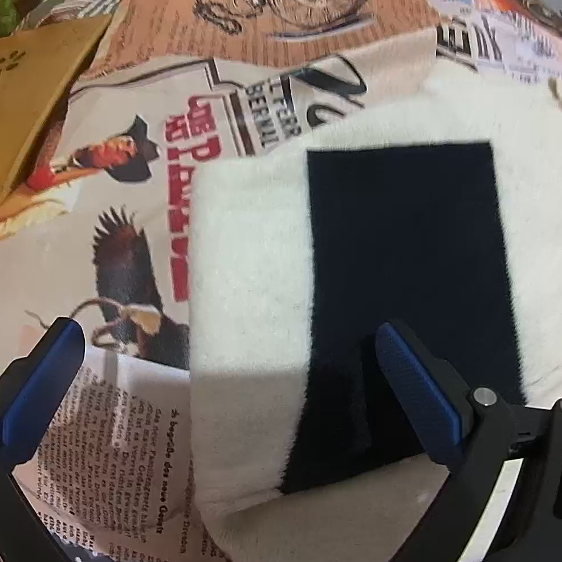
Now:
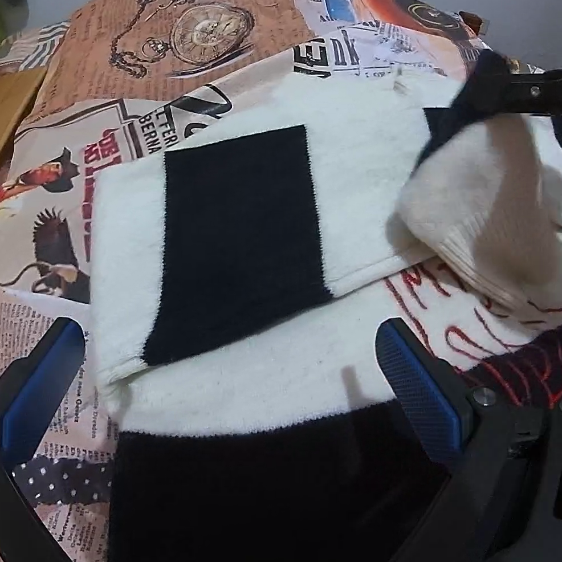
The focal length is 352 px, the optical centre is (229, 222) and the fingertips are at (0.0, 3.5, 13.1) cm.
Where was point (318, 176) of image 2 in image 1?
[509, 220]
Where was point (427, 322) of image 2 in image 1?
out of view
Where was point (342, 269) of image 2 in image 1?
[540, 368]
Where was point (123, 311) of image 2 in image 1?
[250, 410]
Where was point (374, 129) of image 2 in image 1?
[561, 163]
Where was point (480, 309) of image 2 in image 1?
out of view
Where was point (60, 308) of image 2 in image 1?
[137, 376]
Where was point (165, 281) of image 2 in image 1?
[313, 367]
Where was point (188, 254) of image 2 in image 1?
[344, 322]
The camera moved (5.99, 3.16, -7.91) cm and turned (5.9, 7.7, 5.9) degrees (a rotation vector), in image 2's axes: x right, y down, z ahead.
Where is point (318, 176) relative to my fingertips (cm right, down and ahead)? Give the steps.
Match in image 1: (509, 220)
Lens distortion: too large to triangulate
Depth by eye: about 23.0 cm
Right of the camera: about 6.0 cm
Down from the camera: about -3.1 cm
From the fingertips = (right, down, depth) - fingertips = (6.0, -3.1, 23.0) - (0.0, 3.5, 13.1) = (6.0, -6.6, 9.9) cm
Between the fingers? no
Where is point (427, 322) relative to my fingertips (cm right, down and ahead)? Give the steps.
Match in image 1: out of view, so can't triangulate
Depth by eye: about 15.5 cm
Right of the camera: about 10.1 cm
Down from the camera: about 5.1 cm
From the fingertips = (right, down, depth) - fingertips = (10.1, 5.1, 15.5) - (0.0, 3.5, 13.1) = (10.1, 1.6, 2.4) cm
Between the fingers? no
